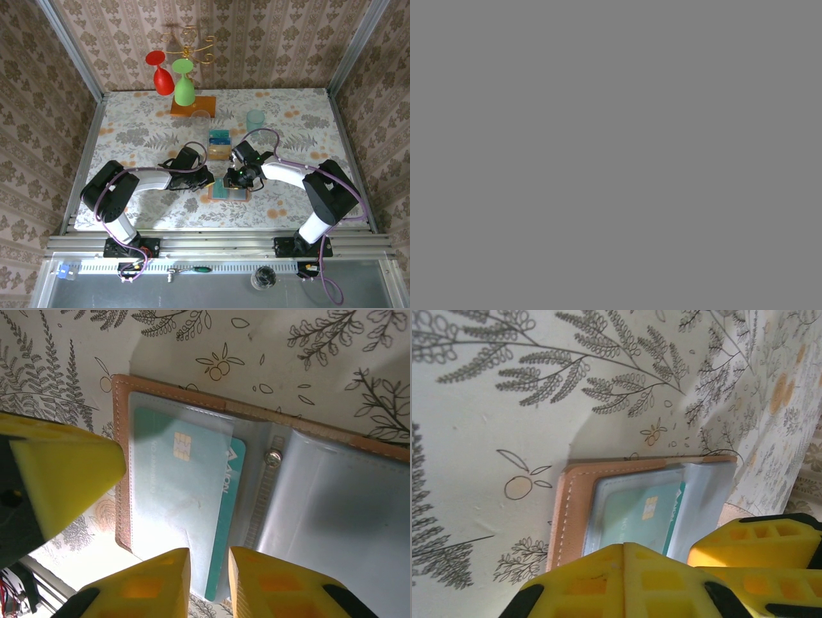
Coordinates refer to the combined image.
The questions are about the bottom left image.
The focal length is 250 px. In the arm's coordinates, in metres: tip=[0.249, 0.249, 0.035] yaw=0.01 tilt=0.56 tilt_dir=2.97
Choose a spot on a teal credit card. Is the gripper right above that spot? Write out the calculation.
Teal credit card: pixel (186, 483)
Going straight down, the gripper lands at: (227, 539)
Gap right in the image ≈ -0.019 m
Gap up in the image ≈ 0.021 m
Image right, in the arm's axes = (cos(yaw), sin(yaw)) = (cos(0.01), sin(0.01)) = (1.000, 0.010)
Image up, in the arm's axes = (-sin(yaw), cos(yaw)) = (-0.010, 1.000)
Move = gap right × image right + gap up × image up = -0.019 × (1.000, 0.010) + 0.021 × (-0.010, 1.000) = (-0.019, 0.021) m
Goal = tip + move = (0.249, 0.249) + (-0.019, 0.021) = (0.230, 0.270) m
Length of the move = √((-0.019)² + 0.021²) = 0.028 m
Lined up (within 0.02 m)? 0.028 ≥ 0.02, so no
